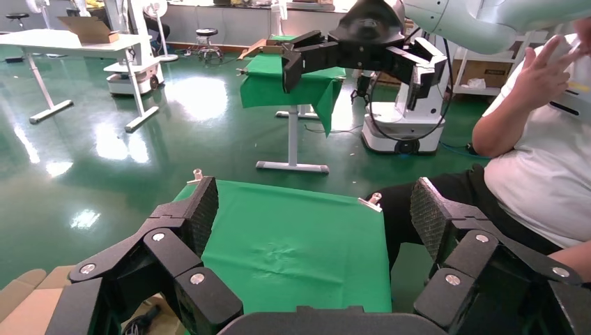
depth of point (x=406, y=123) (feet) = 8.3
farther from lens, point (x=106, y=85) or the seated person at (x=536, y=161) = point (x=106, y=85)
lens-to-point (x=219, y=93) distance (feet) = 13.1
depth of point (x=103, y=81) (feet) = 13.8
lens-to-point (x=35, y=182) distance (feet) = 7.6
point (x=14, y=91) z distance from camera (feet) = 12.2
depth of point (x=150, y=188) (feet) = 7.7
